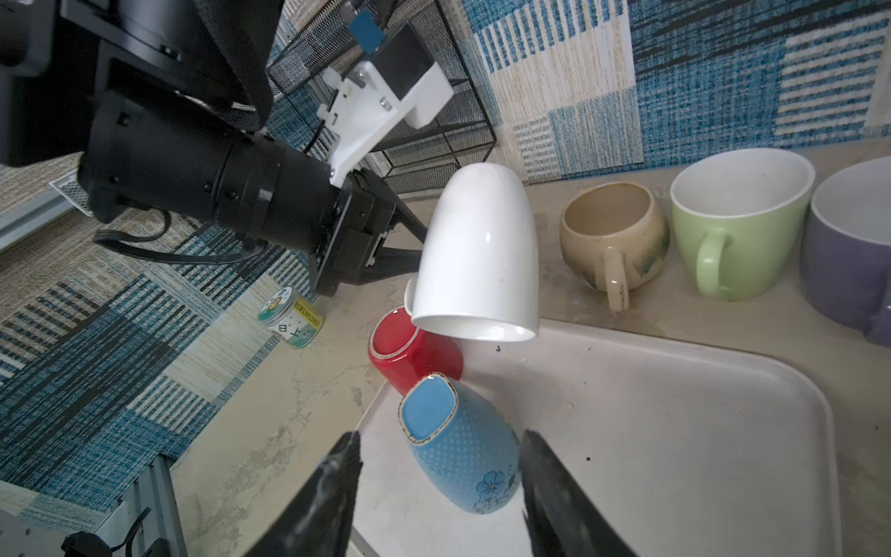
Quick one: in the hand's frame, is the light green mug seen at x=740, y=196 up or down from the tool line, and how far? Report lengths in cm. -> The up/down move of the end effector in its own frame that lines it up with the light green mug seen at x=740, y=196 is 2.3 cm up.
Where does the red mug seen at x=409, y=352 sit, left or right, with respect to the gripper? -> Confirmed: left.
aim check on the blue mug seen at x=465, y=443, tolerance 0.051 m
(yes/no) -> no
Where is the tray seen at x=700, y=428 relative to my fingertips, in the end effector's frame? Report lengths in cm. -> The hand-frame displacement from the fingertips to the tray seen at x=700, y=428 is 19.7 cm to the right, 11.5 cm down and 10.3 cm forward.
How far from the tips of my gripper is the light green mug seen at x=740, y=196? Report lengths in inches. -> Around 13.6 in to the light green mug seen at x=740, y=196.
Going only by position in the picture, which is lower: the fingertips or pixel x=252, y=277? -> In the picture, the fingertips appear lower than pixel x=252, y=277.
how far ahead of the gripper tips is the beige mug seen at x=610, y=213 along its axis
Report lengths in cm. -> Around 28.5 cm forward.
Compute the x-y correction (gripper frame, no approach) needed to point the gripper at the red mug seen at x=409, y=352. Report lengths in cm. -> To line the gripper up with the red mug seen at x=409, y=352 in its own frame, it should move 3.4 cm to the left and 12.8 cm down.
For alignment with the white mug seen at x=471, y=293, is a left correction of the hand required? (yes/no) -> no
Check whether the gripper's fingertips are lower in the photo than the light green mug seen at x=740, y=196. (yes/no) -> Yes.
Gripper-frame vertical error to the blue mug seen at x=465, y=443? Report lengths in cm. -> For the arm to point straight at the blue mug seen at x=465, y=443, its up/down shift in the end effector's frame is 12.4 cm down.
